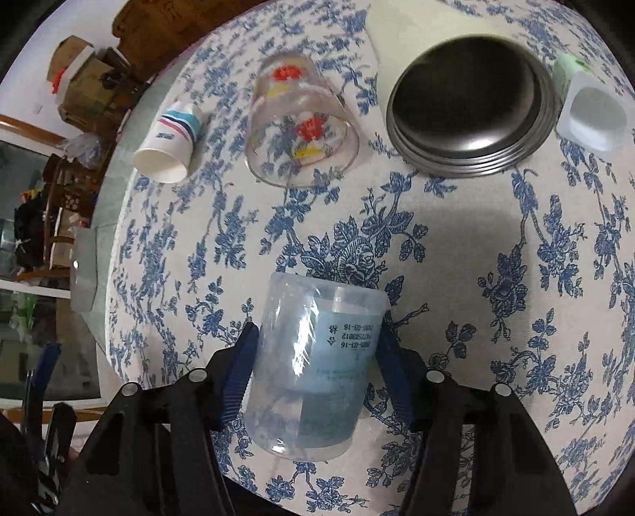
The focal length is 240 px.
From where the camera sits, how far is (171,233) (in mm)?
231

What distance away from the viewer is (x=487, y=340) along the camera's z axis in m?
0.10

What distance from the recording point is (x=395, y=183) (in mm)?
137

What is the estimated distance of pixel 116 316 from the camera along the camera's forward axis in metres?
0.29

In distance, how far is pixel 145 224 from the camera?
0.886 feet

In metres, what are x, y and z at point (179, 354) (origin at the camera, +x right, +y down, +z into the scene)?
(-0.132, 0.084, 0.200)

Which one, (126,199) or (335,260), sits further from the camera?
(126,199)

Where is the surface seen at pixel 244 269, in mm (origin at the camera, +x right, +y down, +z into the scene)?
(-53, 1, 176)

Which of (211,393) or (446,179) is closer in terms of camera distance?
(211,393)

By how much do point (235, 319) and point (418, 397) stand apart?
14.2cm

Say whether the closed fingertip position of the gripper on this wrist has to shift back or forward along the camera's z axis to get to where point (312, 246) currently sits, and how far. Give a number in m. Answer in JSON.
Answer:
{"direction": "forward", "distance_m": 0.025}

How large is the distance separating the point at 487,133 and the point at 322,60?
17.9cm

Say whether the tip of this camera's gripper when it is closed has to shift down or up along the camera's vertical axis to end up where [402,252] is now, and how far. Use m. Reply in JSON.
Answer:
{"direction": "up", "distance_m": 0.045}

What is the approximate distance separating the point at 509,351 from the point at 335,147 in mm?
169

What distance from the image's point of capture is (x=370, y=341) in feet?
0.31

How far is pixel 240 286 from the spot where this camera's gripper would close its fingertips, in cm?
7.7

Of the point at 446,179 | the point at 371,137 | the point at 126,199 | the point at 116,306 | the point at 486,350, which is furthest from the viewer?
the point at 126,199

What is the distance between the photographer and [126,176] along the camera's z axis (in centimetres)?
37.4

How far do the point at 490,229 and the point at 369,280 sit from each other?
77 millimetres

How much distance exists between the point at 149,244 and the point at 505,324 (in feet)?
1.16

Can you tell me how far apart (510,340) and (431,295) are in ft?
0.18

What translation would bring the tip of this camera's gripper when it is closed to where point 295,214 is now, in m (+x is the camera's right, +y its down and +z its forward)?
(-0.015, -0.072, 0.033)

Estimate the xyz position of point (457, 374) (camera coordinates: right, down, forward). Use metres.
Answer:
(0.076, 0.058, 0.107)

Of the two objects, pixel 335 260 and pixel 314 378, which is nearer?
pixel 314 378

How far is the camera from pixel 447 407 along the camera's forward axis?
57mm

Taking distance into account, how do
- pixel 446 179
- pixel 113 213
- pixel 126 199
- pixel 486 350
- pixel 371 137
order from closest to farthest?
pixel 486 350
pixel 446 179
pixel 371 137
pixel 126 199
pixel 113 213

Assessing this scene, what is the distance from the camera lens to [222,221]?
0.20 m
